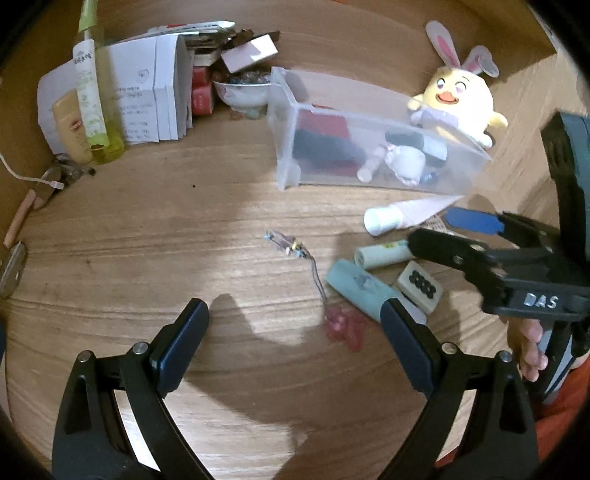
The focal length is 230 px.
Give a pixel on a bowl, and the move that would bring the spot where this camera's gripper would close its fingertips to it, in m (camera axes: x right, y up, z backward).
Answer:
(243,94), offset (-0.068, 0.227, -0.123)

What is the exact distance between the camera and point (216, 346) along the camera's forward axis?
0.110 meters

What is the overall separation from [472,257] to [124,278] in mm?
213

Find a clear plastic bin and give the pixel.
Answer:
(284, 122)

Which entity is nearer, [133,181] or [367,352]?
[367,352]

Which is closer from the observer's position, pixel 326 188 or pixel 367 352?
pixel 367 352

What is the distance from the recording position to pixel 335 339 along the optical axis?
0.398 ft

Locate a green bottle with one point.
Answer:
(99, 110)

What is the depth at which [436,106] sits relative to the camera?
305 millimetres

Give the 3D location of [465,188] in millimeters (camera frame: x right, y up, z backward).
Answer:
(234, 68, -239)

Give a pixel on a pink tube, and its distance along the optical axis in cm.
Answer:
(401, 214), 17.4 cm

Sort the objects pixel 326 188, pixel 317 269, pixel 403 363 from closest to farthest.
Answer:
1. pixel 403 363
2. pixel 317 269
3. pixel 326 188

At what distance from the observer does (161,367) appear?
60 mm

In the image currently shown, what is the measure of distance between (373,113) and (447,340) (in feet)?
1.049

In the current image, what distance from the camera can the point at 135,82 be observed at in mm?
157

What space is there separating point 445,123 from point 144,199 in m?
0.429

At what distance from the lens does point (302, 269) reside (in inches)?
5.88

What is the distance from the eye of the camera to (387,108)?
29.2 centimetres

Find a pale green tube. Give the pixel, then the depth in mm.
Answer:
[383, 253], 148 mm

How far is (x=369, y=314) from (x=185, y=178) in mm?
191

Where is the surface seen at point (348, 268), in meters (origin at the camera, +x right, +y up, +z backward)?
(0.034, -0.019, -0.139)

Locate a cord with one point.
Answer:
(342, 326)

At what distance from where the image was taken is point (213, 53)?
0.204 metres
